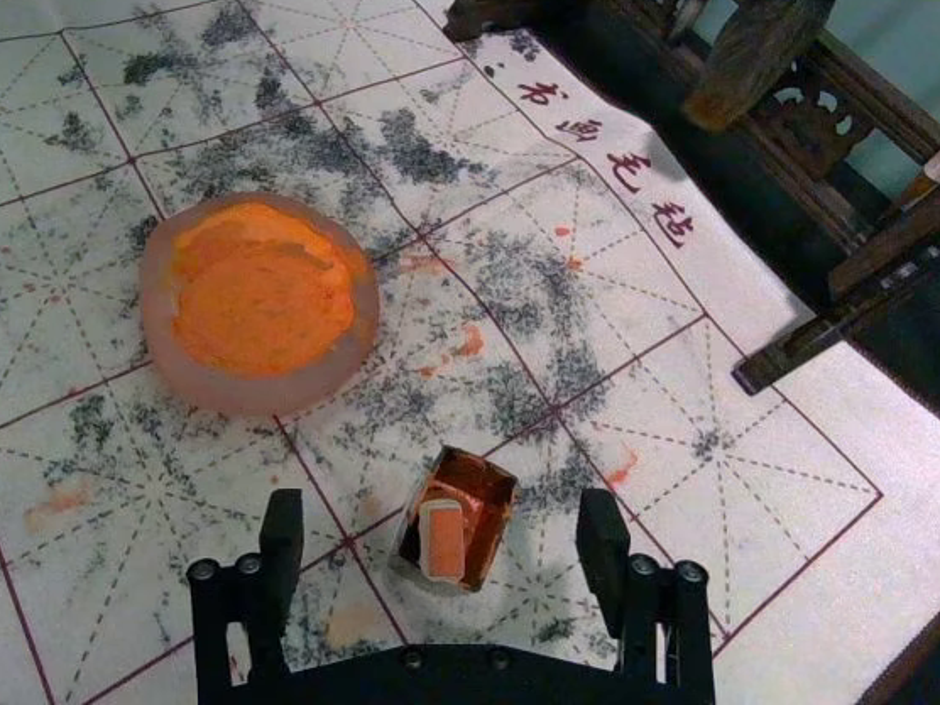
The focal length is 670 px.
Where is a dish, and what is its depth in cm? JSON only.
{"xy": [254, 393], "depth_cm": 24.7}
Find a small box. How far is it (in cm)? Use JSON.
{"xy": [492, 486], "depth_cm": 21.4}
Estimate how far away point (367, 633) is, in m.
0.220
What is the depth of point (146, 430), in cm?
24.4
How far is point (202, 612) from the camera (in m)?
0.127
